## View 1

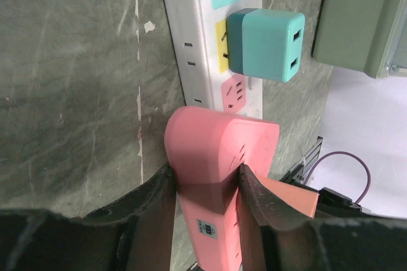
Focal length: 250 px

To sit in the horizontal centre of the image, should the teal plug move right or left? Left.
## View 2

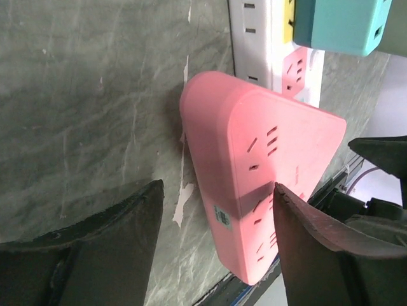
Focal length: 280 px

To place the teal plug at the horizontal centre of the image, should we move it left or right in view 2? Left.
